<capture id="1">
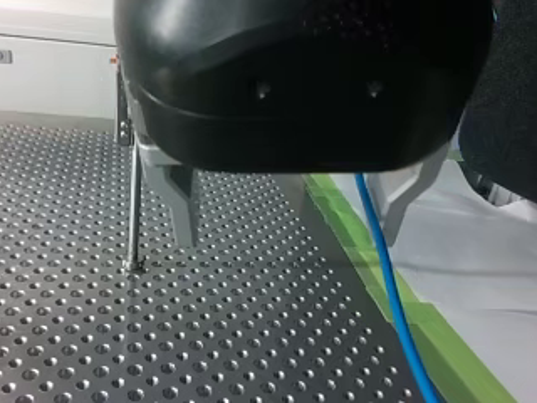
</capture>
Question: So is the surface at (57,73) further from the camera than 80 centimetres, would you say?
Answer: Yes

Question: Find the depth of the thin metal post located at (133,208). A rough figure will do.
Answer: Estimated at 39 centimetres.

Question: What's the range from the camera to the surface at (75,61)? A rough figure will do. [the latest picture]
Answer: 111 centimetres or so.

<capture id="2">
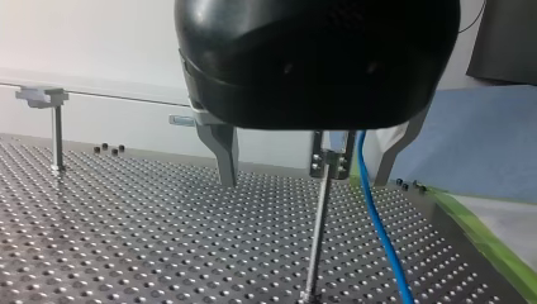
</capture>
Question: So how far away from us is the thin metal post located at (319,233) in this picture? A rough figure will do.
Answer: Maybe 30 centimetres.

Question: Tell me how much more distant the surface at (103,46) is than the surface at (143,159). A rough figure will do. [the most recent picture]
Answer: 67 centimetres more distance.

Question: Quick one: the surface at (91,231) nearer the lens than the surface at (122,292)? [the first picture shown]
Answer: No

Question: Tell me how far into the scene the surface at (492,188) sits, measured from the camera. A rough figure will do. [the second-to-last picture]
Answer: I'd estimate 79 centimetres.

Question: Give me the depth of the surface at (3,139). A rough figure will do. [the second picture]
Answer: 65 centimetres or so.

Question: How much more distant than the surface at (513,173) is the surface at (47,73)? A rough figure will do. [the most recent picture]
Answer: Looks like 47 centimetres.

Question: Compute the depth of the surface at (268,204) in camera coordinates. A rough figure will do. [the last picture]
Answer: I'd say 51 centimetres.

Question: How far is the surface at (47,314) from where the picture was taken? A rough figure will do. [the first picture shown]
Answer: It's 34 centimetres away.

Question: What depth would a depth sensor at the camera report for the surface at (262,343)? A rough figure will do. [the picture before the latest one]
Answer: Looks like 35 centimetres.

